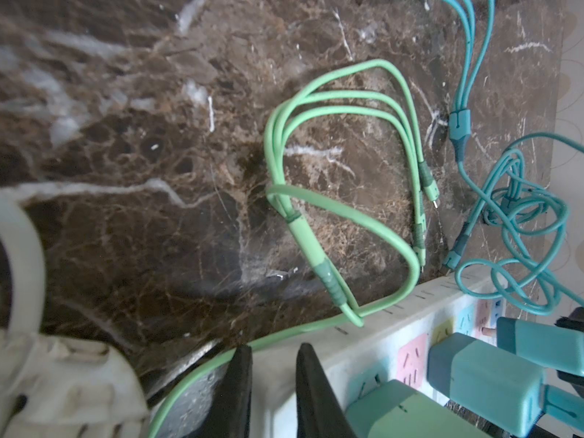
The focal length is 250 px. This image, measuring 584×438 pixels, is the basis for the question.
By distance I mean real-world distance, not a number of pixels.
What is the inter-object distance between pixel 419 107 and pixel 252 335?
0.19 m

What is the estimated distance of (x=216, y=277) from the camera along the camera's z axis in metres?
0.10

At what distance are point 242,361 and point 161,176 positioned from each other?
2.64 inches

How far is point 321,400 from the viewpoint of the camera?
0.07 meters

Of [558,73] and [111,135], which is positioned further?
[558,73]

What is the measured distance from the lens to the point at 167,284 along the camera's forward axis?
90 mm

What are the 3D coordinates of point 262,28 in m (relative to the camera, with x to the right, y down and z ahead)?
(-0.013, -0.078, 0.107)

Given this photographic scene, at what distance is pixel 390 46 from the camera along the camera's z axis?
0.17m

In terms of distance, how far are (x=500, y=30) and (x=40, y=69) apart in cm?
41.4

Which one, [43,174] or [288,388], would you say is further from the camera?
[288,388]

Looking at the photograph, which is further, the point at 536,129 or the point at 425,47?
the point at 536,129

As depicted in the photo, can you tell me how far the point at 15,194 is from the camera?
6.2cm

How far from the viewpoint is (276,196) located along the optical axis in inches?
3.92

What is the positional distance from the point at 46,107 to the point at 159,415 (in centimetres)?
10.5

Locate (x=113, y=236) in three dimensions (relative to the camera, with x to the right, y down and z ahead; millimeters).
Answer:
(-60, 5, 77)

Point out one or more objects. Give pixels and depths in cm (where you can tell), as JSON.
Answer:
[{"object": "thick white cord", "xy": [20, 235]}, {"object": "white plug", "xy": [51, 379], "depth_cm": 5.7}]

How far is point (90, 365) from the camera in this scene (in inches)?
2.53

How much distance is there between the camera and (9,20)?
2.33 inches
